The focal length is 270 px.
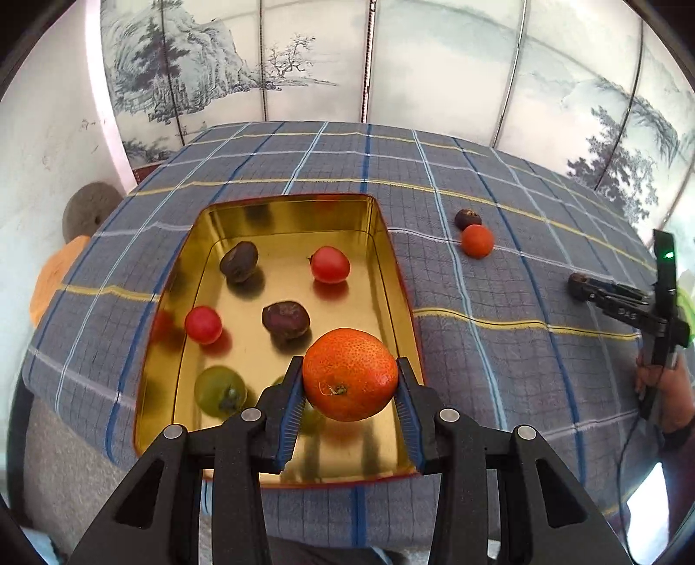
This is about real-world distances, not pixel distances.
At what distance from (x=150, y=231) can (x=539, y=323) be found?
0.48 meters

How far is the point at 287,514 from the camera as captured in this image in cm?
12.5

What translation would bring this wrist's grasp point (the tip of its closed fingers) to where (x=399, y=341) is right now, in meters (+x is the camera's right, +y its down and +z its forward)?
(0.038, 0.000, 0.060)

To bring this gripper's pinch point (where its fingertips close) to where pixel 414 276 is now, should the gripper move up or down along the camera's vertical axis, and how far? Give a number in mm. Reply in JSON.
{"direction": "up", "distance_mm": 51}

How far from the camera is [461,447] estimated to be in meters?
0.06

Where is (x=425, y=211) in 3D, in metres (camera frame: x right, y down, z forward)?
(0.098, -0.106, 0.321)

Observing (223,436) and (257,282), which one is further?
(257,282)

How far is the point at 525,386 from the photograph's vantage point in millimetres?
182

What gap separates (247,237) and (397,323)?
7.08 inches

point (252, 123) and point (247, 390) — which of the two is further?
point (252, 123)

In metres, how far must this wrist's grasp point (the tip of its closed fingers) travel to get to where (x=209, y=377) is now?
0.09

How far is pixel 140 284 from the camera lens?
9.00 inches

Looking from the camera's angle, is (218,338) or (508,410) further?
(218,338)

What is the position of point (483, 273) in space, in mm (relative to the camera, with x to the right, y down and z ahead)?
(145, -23, 260)

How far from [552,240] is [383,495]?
40.3 cm

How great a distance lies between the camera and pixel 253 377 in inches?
7.25

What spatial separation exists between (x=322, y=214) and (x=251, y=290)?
0.10 meters

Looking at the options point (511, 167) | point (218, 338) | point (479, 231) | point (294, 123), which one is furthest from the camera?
point (294, 123)

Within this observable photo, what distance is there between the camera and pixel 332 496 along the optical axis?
0.14m

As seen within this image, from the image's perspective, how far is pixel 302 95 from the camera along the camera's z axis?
0.82 meters

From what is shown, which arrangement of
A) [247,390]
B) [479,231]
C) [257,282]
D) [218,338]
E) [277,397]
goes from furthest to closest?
[479,231] > [257,282] > [218,338] > [247,390] > [277,397]

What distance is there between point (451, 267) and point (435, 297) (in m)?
0.06

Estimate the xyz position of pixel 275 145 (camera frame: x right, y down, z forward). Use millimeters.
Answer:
(-141, -285, 441)

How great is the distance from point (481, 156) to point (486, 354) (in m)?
0.50

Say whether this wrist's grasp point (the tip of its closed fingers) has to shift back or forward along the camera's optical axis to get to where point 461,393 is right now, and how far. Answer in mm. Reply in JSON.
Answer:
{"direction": "forward", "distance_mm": 40}

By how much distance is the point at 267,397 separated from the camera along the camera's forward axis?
0.273 feet

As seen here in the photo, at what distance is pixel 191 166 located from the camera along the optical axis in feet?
1.31
